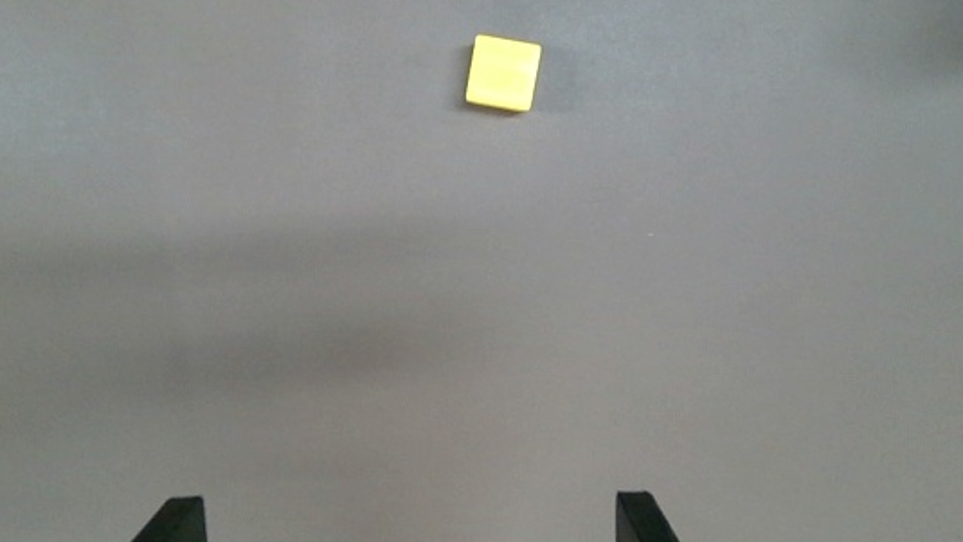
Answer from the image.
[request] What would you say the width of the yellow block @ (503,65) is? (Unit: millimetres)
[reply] Close to 50 mm.
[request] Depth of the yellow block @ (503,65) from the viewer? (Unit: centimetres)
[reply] Looks like 51.8 cm.
